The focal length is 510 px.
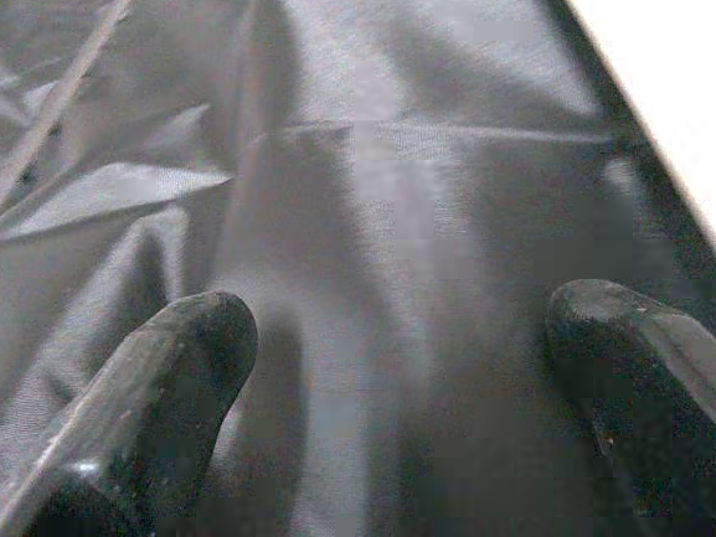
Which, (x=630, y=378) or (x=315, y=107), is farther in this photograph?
(x=315, y=107)

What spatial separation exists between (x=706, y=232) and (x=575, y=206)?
0.088 feet

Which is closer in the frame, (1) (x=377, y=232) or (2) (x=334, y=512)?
(2) (x=334, y=512)

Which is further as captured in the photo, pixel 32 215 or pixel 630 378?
pixel 32 215

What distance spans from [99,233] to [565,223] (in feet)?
0.431

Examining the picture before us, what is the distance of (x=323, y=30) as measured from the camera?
187 mm

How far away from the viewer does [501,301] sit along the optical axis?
110 mm

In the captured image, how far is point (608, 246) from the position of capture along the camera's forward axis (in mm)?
111

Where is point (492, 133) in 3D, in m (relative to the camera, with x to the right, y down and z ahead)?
(0.037, -0.038, 0.139)

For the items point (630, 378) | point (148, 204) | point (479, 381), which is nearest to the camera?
point (630, 378)

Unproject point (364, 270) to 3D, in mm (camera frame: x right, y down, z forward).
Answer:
(1, 1, 121)

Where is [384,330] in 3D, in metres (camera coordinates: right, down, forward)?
(0.006, 0.014, 0.111)

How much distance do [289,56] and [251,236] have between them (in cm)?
8.6

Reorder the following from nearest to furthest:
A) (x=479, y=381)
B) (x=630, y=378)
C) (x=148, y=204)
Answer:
1. (x=630, y=378)
2. (x=479, y=381)
3. (x=148, y=204)

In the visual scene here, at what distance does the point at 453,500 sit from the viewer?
0.294ft

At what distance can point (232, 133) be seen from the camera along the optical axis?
17.5 centimetres

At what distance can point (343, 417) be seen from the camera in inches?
4.05

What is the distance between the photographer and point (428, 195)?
0.428 feet

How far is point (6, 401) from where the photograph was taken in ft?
0.386

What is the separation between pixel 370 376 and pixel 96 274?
8.6 cm

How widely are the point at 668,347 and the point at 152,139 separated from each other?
176 millimetres

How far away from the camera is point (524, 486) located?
3.51 inches

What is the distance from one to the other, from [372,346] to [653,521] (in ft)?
0.189
